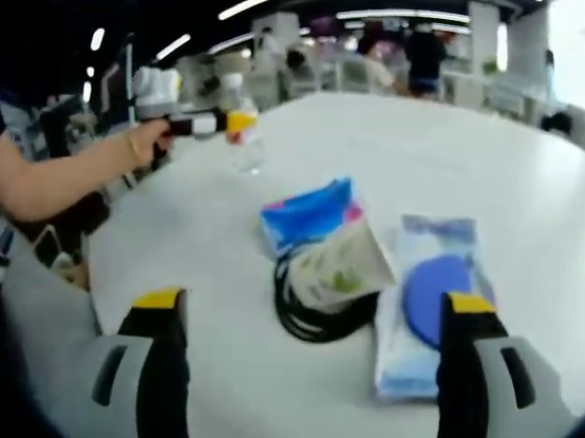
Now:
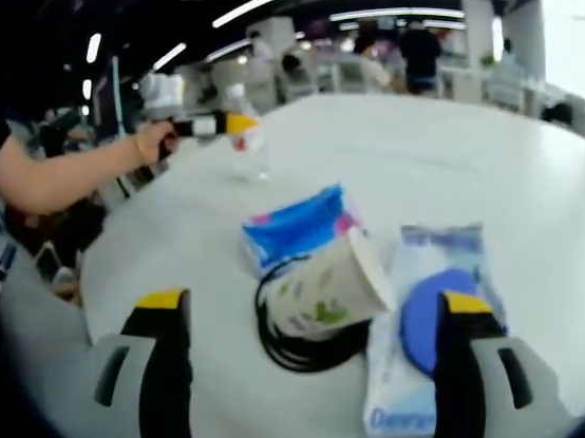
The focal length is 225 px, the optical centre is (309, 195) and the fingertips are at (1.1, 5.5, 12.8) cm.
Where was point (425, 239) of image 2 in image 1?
[423, 228]
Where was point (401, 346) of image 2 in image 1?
[405, 318]
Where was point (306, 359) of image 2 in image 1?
[320, 329]
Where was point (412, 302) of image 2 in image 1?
[414, 281]
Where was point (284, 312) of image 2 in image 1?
[305, 282]
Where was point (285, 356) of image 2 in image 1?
[300, 327]
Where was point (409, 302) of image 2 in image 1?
[411, 281]
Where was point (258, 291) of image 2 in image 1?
[276, 269]
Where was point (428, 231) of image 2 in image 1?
[426, 222]
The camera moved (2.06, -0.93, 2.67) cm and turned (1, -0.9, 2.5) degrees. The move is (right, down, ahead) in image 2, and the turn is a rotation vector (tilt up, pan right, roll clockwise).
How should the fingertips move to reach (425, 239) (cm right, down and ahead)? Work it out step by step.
Same point in image 1: (423, 228)
Lens distortion: too large to triangulate
Estimated depth: about 21.6 cm
Right of the camera: about 12.4 cm
Down from the camera: about 4.7 cm
From the fingertips = (right, down, depth) - fingertips = (12.4, 4.7, 21.6) - (1.1, 5.5, 12.8) = (11.3, -0.8, 8.8) cm
If I closed now, would that point be between the fingertips? no
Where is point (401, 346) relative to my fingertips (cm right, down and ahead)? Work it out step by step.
Same point in image 1: (405, 318)
Lens distortion: too large to triangulate
Estimated depth: about 13.6 cm
Right of the camera: about 7.2 cm
Down from the camera: about 11.9 cm
From the fingertips = (right, down, depth) - fingertips = (7.2, 11.9, 13.6) - (1.1, 5.5, 12.8) = (6.1, 6.4, 0.8) cm
If I closed now, would that point be between the fingertips? no
